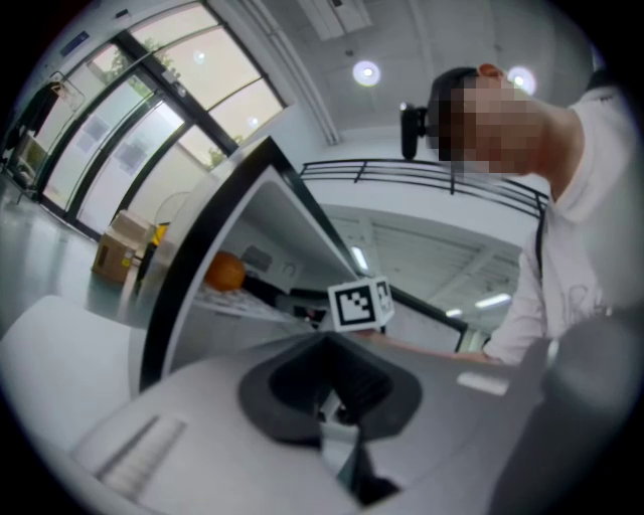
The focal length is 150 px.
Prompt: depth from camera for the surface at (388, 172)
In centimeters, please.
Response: Roughly 226.4 cm.

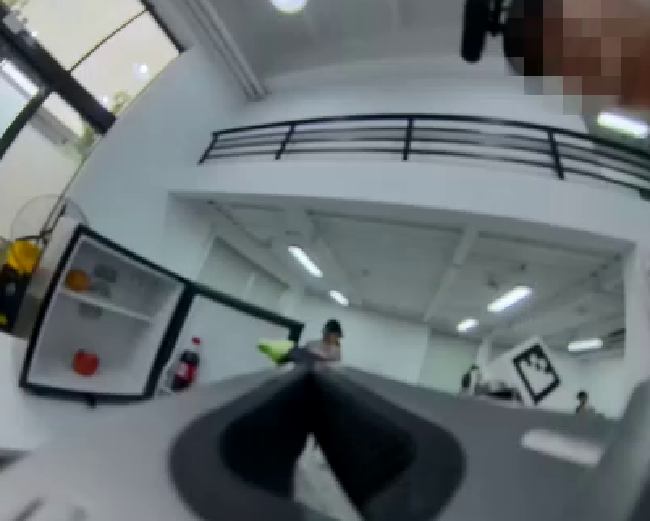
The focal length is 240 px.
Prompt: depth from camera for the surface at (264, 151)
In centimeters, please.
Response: Roughly 293.4 cm.

